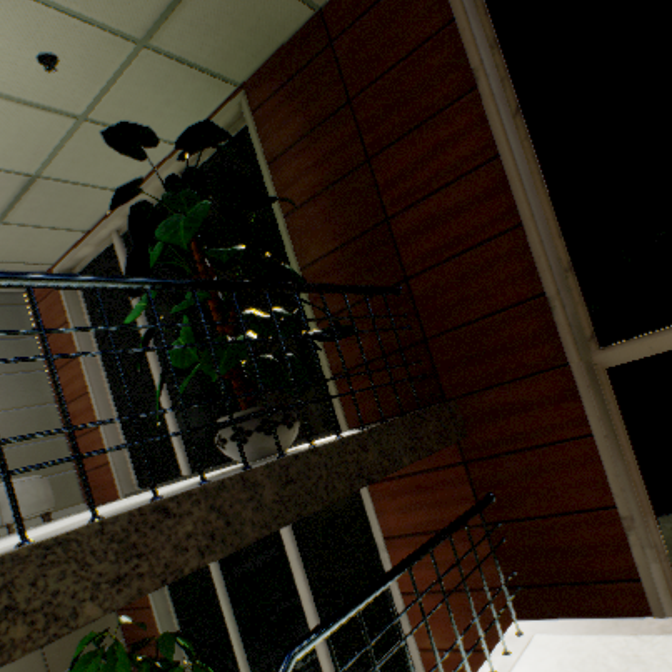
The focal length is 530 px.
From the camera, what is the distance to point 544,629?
351cm

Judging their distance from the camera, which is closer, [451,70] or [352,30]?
[451,70]

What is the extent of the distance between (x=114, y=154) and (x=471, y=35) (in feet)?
11.8

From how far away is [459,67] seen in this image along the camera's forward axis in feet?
12.8

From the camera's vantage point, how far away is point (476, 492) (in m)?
3.95

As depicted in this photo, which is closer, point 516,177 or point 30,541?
point 30,541

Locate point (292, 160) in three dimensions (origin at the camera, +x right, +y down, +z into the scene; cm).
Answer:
(-36, -150, 490)

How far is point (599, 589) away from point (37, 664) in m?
6.80

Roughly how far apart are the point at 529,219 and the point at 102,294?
18.6 feet

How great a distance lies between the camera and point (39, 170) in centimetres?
558

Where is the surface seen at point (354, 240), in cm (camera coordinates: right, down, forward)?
(17, -76, 454)

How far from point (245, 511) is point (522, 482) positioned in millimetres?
2304

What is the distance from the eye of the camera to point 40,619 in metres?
1.58

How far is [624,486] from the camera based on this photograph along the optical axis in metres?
3.31

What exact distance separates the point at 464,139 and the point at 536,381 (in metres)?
1.78

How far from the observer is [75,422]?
764cm

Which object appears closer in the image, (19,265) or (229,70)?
(229,70)

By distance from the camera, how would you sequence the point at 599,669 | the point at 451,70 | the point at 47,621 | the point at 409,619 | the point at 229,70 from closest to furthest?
the point at 47,621 → the point at 599,669 → the point at 451,70 → the point at 409,619 → the point at 229,70

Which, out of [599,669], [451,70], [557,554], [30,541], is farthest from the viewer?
[451,70]

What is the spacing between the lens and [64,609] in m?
1.63

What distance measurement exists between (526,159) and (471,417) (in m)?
1.87

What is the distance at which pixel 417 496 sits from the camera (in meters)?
4.27

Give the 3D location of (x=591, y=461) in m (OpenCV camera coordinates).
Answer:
(1.72, 0.85, 3.43)
